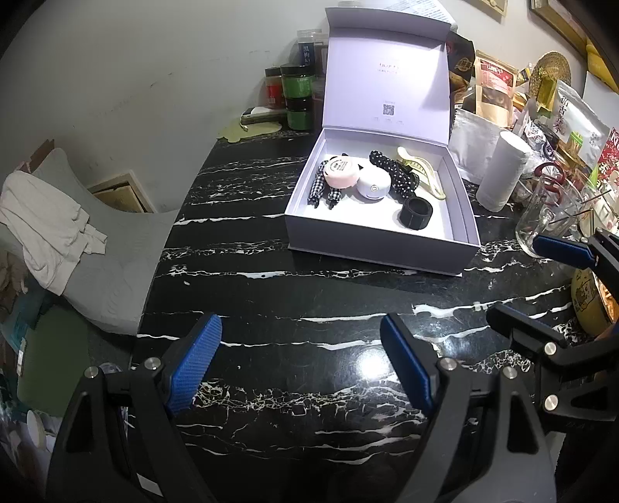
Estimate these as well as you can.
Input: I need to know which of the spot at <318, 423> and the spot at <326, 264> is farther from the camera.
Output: spot at <326, 264>
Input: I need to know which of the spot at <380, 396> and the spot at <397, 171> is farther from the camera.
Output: spot at <397, 171>
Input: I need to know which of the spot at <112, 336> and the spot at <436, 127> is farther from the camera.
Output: spot at <112, 336>
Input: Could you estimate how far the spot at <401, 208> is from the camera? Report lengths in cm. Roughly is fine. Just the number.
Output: 32
